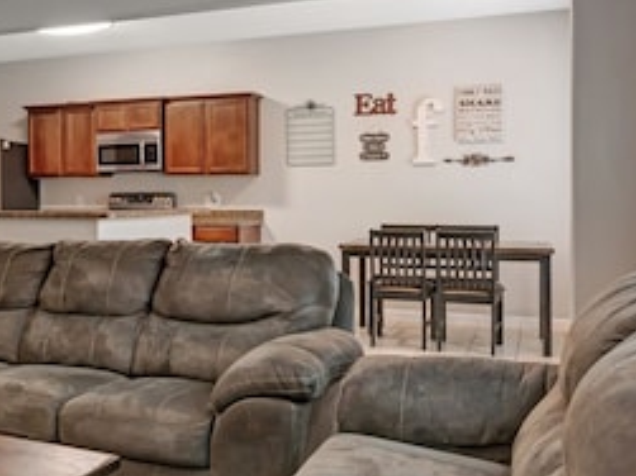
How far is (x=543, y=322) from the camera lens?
591 centimetres

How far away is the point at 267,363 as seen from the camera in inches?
98.0

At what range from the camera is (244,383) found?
2461mm

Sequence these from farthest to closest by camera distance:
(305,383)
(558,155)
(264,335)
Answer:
(558,155), (264,335), (305,383)

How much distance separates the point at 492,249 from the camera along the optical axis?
5.73m

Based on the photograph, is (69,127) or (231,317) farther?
(69,127)

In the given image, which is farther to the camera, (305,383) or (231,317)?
(231,317)

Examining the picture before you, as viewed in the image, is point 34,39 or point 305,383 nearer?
point 305,383

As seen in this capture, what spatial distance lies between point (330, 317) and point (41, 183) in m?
5.99

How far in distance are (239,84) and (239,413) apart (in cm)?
553

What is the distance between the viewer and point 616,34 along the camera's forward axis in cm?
399

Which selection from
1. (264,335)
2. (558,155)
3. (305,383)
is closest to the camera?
(305,383)

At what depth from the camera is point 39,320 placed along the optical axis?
328cm

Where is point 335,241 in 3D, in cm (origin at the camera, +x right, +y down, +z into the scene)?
(12, 3, 746)

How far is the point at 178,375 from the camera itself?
9.92ft

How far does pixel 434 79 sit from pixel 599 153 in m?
3.28

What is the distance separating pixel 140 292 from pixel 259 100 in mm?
4572

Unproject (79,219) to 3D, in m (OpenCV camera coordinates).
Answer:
(-1.38, -0.11, 4.39)

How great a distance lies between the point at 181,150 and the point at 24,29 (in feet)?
9.29

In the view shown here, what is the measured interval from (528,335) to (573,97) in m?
3.04

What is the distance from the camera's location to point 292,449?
2.45 metres

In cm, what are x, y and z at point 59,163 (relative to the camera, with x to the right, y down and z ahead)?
(-271, -78, 791)

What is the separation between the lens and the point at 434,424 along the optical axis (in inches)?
89.6
